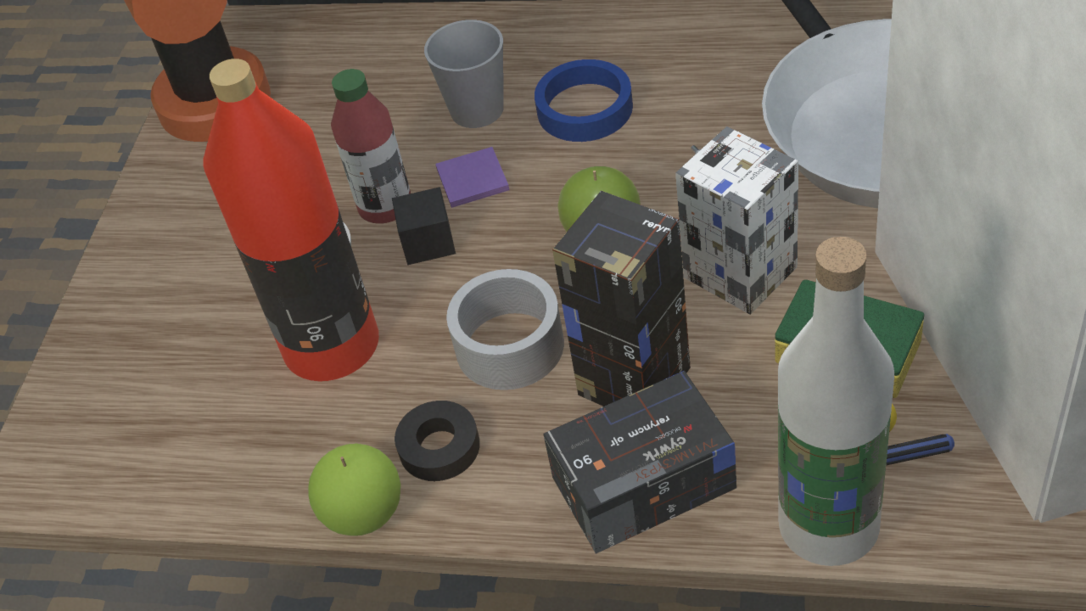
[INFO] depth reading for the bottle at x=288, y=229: 43.6 in
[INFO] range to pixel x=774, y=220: 46.6 in
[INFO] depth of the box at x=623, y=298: 41.6 in
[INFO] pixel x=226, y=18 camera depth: 63.5 in
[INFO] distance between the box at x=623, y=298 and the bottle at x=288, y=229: 10.5 in
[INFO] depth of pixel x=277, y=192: 42.4 in
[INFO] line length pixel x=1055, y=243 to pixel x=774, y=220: 12.2 in
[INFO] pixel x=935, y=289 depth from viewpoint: 44.9 in
